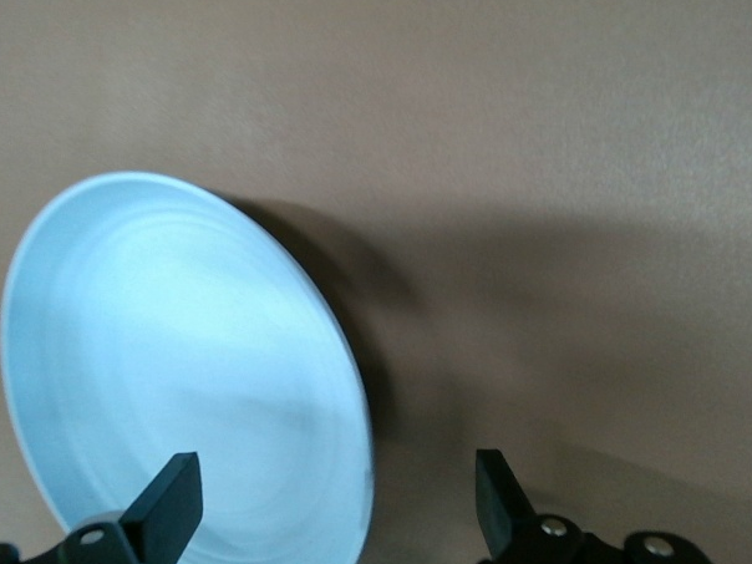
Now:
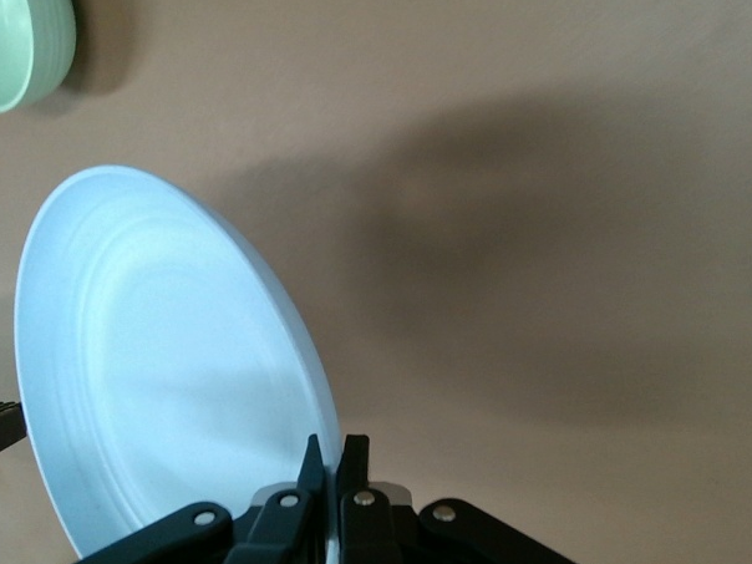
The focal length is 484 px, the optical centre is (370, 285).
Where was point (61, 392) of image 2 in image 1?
out of view
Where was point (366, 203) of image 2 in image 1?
out of view
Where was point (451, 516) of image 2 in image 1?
on the gripper
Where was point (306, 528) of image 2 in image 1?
on the gripper
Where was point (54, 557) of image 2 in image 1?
out of view
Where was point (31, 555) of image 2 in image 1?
out of view
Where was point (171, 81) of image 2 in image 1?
out of view
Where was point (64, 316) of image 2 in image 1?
out of view
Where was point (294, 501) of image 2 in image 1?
on the gripper
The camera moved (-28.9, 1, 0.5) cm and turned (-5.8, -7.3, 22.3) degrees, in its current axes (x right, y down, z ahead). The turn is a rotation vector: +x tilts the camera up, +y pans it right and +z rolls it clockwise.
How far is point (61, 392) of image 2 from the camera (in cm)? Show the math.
In image 1: out of view, so can't triangulate
Depth ≈ 23.7 cm
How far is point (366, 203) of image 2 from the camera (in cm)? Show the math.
In image 1: out of view, so can't triangulate
Depth ≈ 31.6 cm
